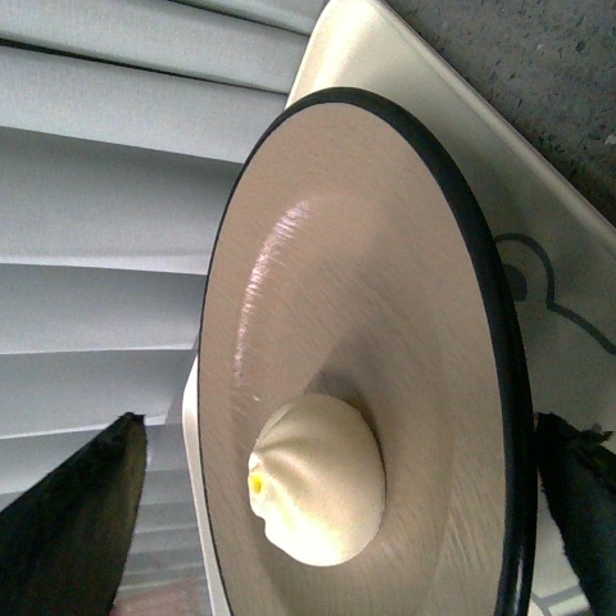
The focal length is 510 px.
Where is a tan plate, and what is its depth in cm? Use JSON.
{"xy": [389, 257], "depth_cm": 16.5}
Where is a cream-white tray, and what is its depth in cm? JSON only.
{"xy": [594, 309], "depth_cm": 12.6}
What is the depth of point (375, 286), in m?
0.175
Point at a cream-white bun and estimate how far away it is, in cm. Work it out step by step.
Pixel: (318, 479)
Edge pixels: (316, 394), (316, 566)
Size in pixels = 566 - 394 = 172 px
True size ≈ 5.6 cm
Distance = focal length * true size / size in pixels = 510 * 5.6 / 172 = 16.6 cm
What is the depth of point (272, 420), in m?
0.186
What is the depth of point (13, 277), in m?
0.414
